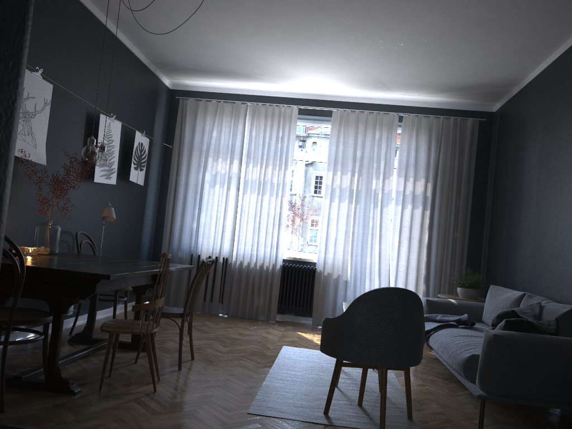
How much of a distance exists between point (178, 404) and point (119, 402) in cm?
33

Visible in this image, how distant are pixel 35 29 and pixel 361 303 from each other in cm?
322

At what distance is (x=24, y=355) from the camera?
357 cm

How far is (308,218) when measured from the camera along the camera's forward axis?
671cm

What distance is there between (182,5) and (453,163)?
3694 mm

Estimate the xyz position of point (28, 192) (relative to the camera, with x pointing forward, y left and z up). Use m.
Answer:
(3.93, 2.04, 0.23)

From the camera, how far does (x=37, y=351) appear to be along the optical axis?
3726 millimetres

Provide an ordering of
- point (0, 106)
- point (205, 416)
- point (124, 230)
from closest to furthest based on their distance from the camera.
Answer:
point (0, 106) → point (205, 416) → point (124, 230)

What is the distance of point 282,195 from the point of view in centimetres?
633

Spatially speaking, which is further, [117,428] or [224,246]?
[224,246]

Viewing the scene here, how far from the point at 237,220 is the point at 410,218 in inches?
86.7

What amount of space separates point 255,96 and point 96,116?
2.40 m

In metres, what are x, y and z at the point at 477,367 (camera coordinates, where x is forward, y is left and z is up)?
(3.17, -1.23, -0.93)

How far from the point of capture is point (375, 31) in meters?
4.50

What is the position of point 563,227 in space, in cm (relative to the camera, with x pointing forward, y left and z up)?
(410, -229, -4)

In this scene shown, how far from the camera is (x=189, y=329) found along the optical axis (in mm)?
3889

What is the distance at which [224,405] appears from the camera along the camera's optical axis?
2930 mm

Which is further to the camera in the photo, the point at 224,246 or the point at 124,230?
the point at 224,246

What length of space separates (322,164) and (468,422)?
166 inches

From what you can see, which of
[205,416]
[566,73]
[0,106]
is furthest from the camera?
[566,73]

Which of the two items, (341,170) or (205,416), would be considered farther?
(341,170)

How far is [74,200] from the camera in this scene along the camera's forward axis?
15.1 ft

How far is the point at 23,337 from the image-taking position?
4.00 meters
